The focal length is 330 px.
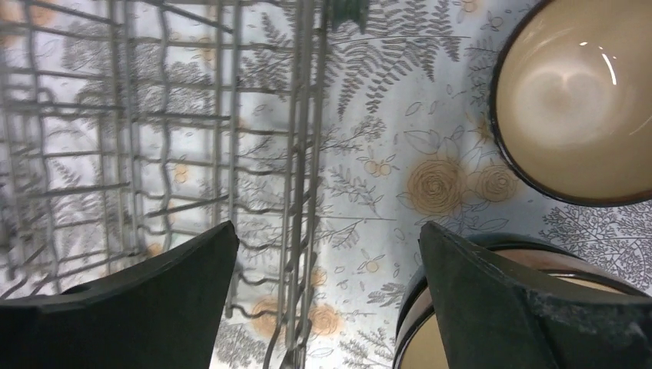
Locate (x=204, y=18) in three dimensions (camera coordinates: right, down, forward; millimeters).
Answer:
(-90, -122, 237)

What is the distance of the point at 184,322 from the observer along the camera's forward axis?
97mm

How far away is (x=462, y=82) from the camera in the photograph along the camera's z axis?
0.721ft

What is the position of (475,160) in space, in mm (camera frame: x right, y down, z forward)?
(101, -19, 229)

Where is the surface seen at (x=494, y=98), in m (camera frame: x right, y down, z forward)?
(0.083, -0.045, 0.165)

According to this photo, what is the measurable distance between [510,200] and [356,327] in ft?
0.502

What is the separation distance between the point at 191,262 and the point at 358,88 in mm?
171

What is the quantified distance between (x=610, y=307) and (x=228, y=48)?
0.251 m

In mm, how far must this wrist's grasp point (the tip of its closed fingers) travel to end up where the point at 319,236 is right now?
110

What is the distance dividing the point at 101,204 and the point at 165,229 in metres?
0.061

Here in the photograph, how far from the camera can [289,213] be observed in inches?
10.14

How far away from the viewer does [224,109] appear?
9.77 inches

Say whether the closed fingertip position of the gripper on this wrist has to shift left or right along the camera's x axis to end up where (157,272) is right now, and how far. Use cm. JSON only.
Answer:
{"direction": "left", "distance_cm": 4.5}

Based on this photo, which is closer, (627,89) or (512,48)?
(512,48)

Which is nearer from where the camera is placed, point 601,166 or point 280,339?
point 601,166

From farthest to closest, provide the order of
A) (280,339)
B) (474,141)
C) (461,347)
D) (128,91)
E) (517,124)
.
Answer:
(280,339) → (128,91) → (474,141) → (517,124) → (461,347)

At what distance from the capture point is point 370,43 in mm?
223

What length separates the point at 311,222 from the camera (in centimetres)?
25.6

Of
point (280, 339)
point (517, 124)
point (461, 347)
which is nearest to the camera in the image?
point (461, 347)

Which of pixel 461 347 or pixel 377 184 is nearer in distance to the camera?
pixel 461 347

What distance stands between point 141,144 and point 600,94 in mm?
322

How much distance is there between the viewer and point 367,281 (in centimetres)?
25.9

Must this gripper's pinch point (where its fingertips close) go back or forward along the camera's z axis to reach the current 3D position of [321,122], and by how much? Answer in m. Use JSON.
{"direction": "forward", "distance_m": 0.090}

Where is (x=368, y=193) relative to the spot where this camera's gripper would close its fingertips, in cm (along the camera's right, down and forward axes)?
(3.0, -1.5, 9.6)

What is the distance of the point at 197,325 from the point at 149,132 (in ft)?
0.673

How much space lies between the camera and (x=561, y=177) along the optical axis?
0.183 metres

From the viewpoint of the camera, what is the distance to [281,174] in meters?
0.252
